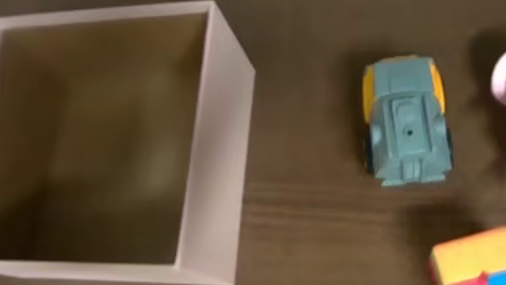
The coloured cube at (x=484, y=279) sits 31.5 cm from the camera.
Based on the photo, the length of the car is estimated at 8.6 cm.
A string stretched from the coloured cube at (x=484, y=279) to the car at (x=409, y=144) would measure 9.4 cm.
The true width of the car is 5.1 cm.
Measured from the camera, the car is 33.7 cm away.
